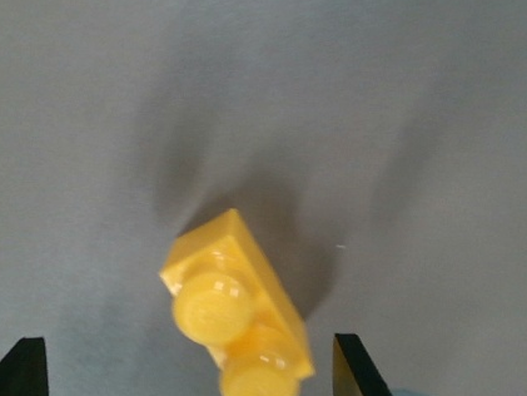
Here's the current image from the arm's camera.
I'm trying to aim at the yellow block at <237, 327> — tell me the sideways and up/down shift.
Shift it 1.5 cm right and 0.7 cm up.
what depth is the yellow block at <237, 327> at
The depth is 16.1 cm.
